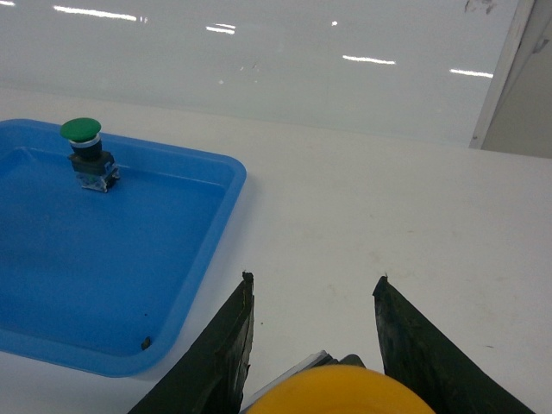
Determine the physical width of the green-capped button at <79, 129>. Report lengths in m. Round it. 0.04
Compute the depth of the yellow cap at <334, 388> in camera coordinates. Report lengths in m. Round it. 0.06
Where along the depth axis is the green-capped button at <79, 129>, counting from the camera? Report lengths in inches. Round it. 14
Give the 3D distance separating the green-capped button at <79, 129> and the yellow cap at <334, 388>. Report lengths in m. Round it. 0.37
